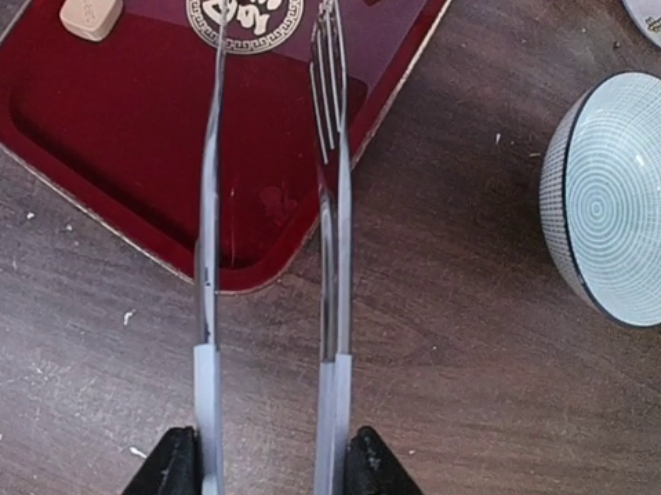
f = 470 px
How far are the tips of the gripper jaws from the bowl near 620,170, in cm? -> About 22.1 centimetres straight-line.
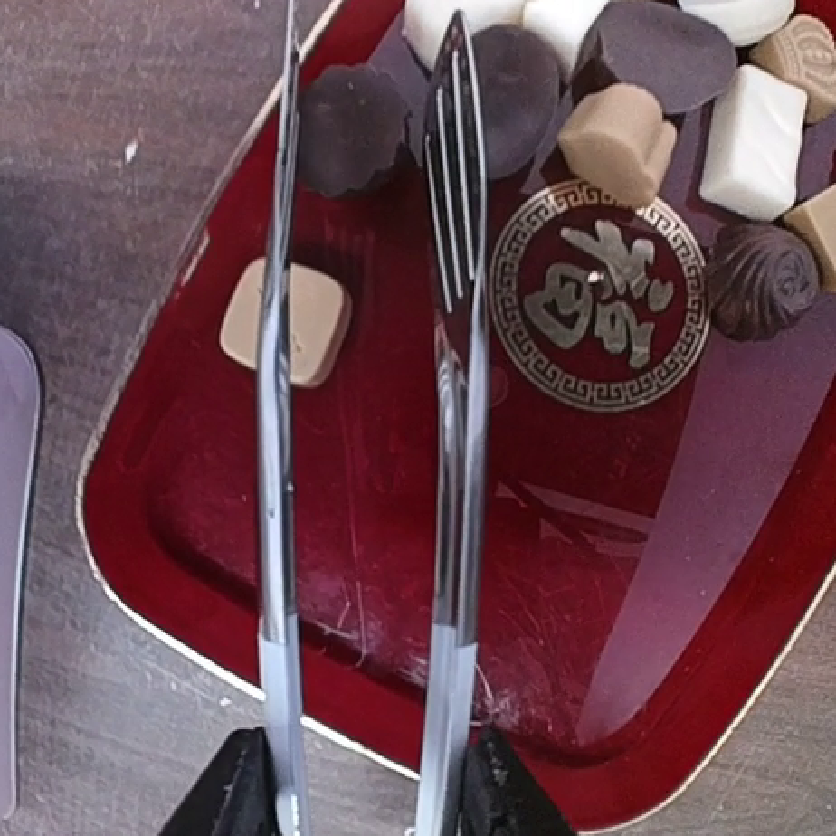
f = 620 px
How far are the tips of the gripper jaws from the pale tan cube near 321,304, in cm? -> About 9.0 centimetres straight-line.
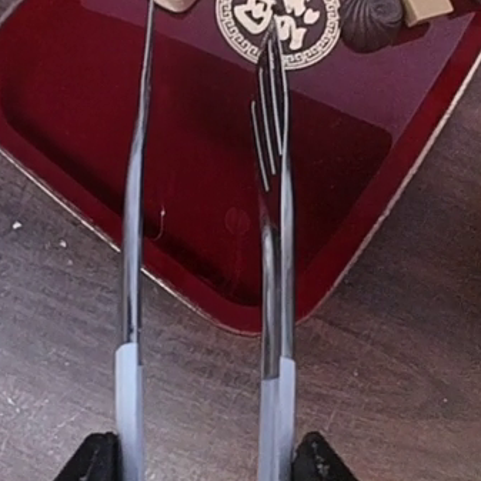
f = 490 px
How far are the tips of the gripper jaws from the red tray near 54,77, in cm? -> About 15.8 centimetres straight-line.
